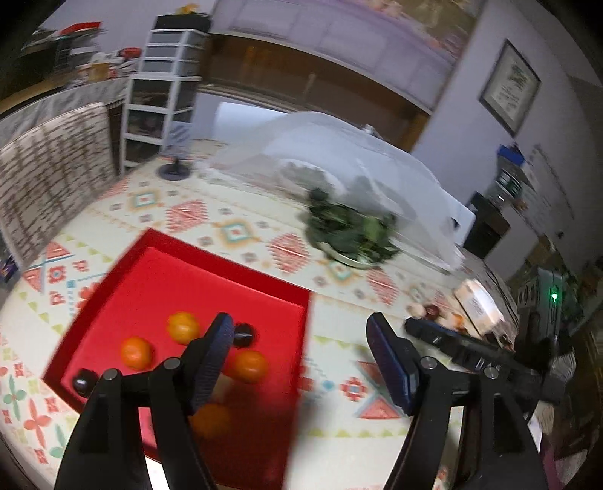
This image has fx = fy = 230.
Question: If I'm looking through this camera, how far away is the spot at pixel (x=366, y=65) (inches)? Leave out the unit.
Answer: 38.2

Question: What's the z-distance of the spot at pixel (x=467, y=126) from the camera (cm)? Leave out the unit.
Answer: 108.8

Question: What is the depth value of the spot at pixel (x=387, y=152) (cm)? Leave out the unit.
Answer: 52.1

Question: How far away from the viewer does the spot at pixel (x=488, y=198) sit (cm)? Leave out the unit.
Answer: 134.6

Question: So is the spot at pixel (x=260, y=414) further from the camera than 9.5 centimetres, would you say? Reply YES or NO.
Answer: YES

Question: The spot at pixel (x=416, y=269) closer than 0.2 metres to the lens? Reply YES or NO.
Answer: NO

